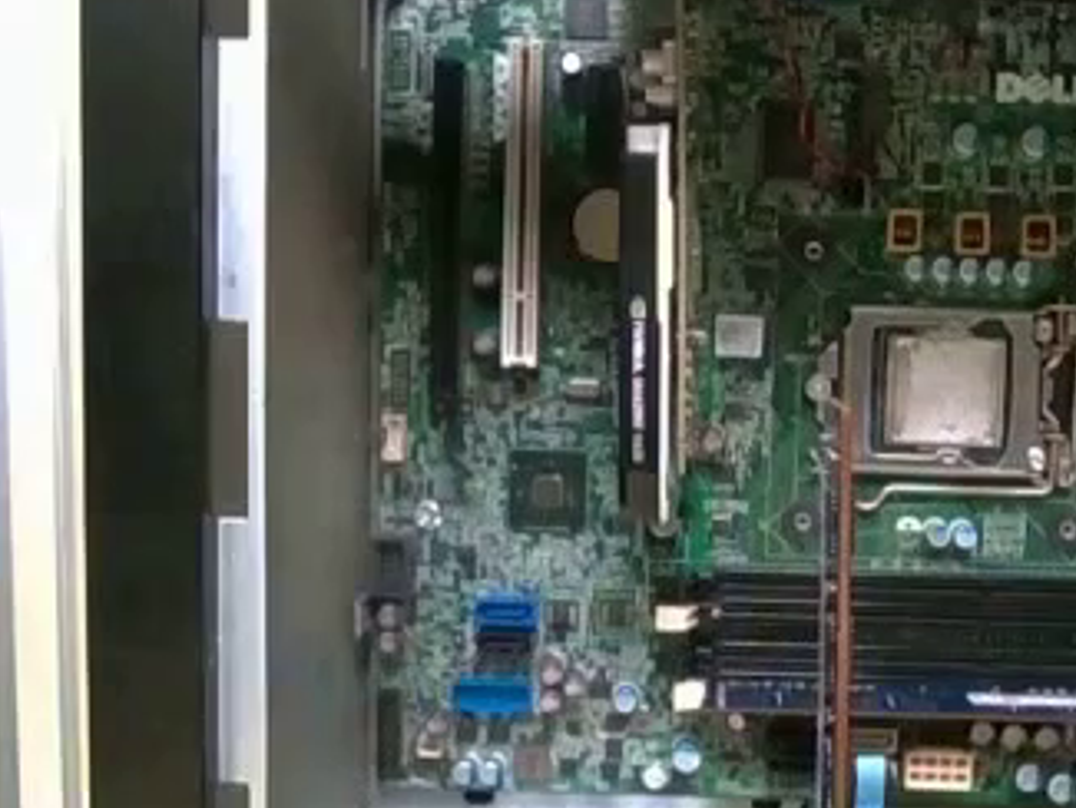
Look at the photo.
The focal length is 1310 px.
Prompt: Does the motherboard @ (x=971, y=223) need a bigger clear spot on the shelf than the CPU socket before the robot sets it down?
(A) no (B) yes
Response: B

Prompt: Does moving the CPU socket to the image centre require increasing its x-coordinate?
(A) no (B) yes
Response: A

